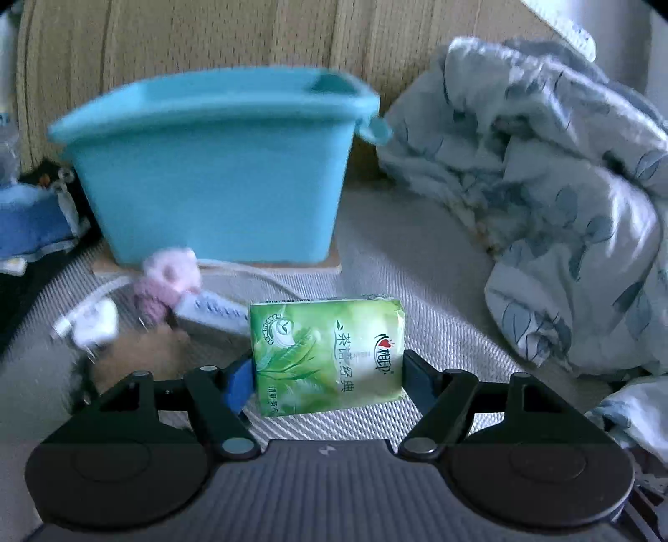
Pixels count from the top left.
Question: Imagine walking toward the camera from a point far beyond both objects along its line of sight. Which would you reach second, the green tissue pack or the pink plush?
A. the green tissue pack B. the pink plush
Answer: A

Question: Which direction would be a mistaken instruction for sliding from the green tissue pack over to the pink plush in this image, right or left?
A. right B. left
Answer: A

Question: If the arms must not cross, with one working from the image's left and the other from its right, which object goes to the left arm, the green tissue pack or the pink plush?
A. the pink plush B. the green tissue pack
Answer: A

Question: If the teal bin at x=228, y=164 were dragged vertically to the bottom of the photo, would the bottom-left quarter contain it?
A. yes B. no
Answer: A

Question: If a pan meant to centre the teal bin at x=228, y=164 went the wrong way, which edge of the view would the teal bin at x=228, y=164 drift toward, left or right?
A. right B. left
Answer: B

